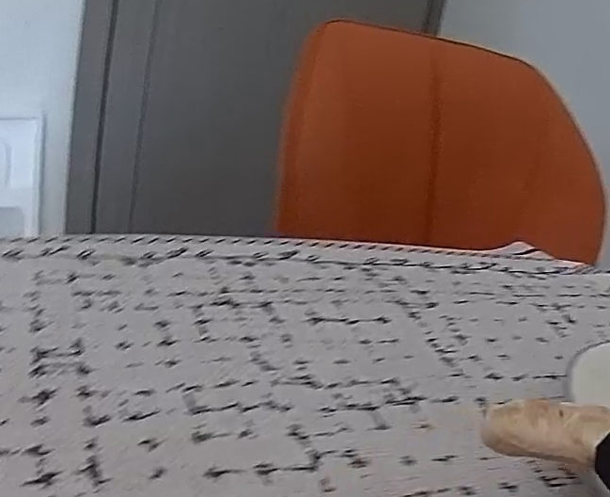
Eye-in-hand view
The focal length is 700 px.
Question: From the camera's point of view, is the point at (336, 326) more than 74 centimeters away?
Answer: no

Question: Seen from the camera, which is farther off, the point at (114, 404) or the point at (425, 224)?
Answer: the point at (425, 224)

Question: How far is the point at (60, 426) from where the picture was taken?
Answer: approximately 27.4 centimeters

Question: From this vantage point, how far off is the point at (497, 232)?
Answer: approximately 88.6 centimeters

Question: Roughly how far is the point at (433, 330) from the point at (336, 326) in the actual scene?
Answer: approximately 6.2 centimeters

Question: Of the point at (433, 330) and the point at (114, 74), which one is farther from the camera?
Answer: the point at (114, 74)

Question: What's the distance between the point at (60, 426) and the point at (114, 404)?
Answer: approximately 2.9 centimeters

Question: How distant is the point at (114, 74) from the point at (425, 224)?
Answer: approximately 99.0 centimeters

